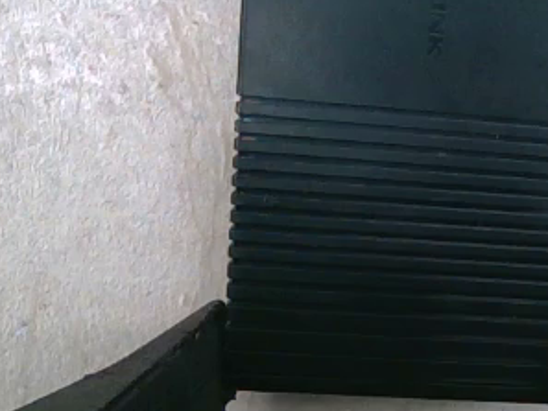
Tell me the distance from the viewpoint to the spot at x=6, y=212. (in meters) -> 0.168
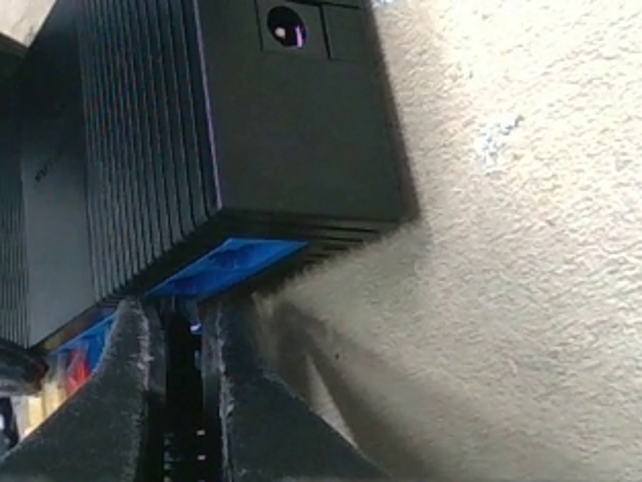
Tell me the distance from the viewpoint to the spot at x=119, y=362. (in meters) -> 0.109
